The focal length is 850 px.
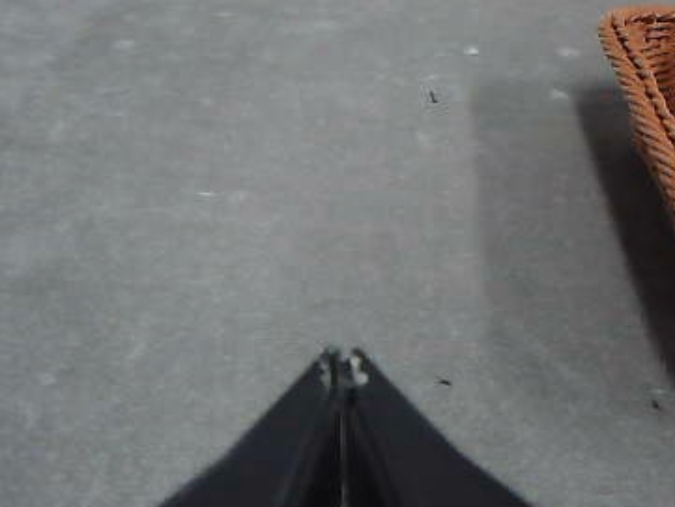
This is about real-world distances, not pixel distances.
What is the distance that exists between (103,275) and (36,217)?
59 mm

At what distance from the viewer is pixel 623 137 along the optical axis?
46.7 centimetres

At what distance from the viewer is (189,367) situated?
31.3 centimetres

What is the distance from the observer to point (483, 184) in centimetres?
42.5

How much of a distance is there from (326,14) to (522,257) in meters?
0.326

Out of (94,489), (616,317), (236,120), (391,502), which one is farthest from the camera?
(236,120)

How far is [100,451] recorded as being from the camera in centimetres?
28.1

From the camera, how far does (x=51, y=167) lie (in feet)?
1.418

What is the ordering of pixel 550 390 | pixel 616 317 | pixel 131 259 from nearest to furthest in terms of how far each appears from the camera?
pixel 550 390, pixel 616 317, pixel 131 259

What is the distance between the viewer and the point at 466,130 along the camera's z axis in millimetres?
474

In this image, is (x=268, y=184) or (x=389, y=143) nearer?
(x=268, y=184)

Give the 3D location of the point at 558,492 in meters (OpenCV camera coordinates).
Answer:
(0.069, 0.075, 0.271)

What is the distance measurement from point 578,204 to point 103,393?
0.237 m

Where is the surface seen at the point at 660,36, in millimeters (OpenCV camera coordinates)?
(177, -119, 458)

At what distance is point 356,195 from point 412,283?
7.4 centimetres

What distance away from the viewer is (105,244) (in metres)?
0.376

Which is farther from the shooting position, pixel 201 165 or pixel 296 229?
pixel 201 165

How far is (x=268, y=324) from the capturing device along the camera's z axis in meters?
0.333

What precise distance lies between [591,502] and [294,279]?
0.147m

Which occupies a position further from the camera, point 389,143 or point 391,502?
point 389,143

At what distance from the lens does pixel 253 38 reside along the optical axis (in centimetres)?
58.4

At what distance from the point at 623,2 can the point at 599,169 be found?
0.928ft

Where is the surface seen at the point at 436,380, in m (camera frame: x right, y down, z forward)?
(0.036, 0.046, 0.310)
